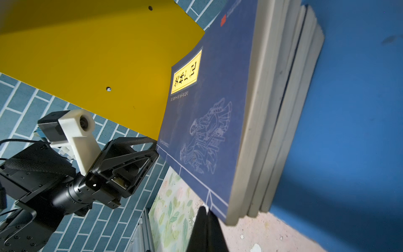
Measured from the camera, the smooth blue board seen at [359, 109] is 0.075m away.
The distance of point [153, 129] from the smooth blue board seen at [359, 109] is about 0.227m.
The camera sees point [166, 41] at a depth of 0.227m.
